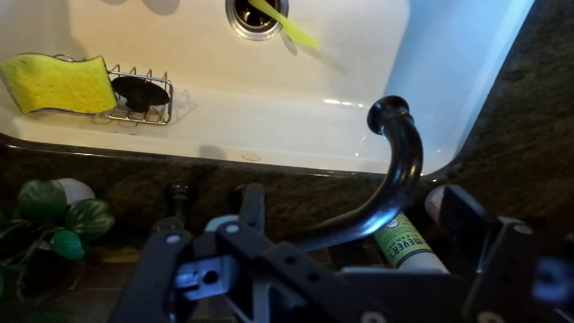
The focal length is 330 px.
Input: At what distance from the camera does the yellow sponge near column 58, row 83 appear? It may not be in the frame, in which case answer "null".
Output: 43.4 cm
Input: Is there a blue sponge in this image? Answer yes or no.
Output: No
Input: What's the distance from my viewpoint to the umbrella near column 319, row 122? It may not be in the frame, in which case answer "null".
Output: null
